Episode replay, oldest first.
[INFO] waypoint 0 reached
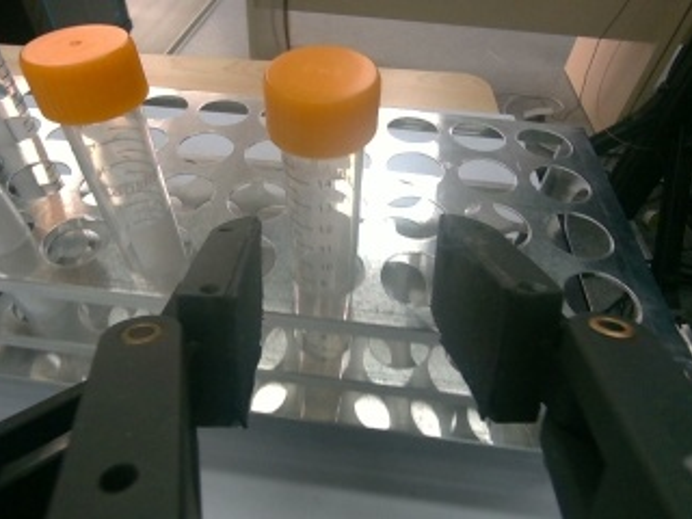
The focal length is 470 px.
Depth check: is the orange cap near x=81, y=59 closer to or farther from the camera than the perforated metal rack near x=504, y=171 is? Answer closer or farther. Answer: closer
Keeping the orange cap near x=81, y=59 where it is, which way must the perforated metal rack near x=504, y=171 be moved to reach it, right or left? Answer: left
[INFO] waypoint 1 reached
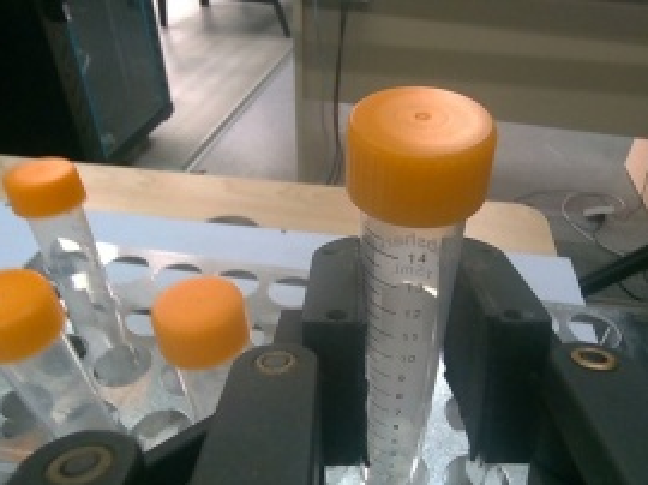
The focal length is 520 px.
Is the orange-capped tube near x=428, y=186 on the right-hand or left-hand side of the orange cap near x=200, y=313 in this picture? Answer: right
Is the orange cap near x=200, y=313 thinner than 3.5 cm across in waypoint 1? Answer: Yes
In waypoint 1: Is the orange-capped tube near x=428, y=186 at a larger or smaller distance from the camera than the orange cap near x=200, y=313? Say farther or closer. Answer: closer
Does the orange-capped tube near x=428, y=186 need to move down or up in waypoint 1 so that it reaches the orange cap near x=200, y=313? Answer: down
